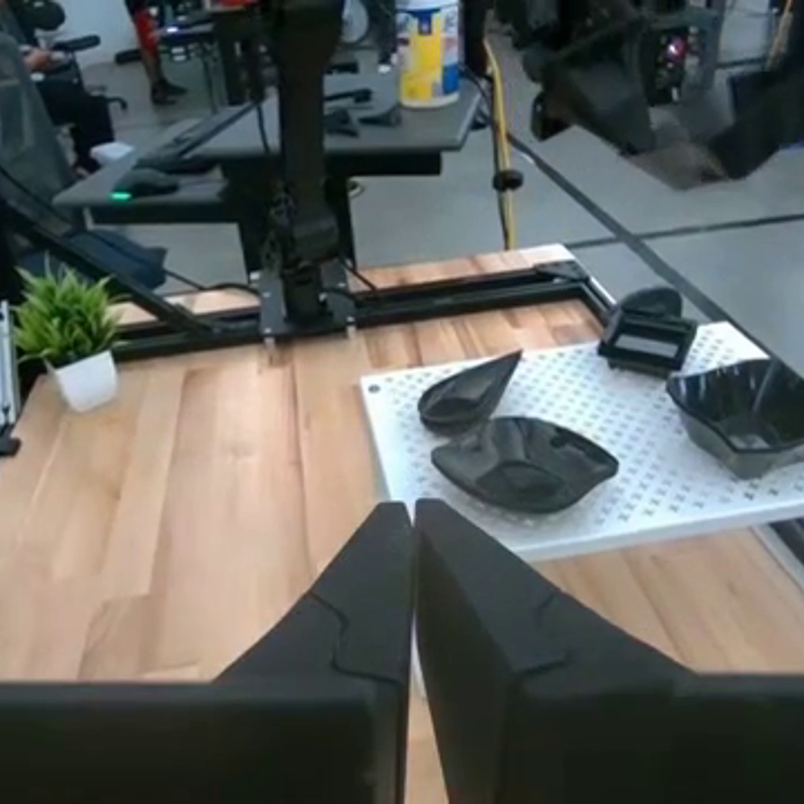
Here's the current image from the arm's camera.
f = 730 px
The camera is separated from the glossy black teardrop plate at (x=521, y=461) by 45 cm.
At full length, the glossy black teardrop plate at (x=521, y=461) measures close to 10 cm.
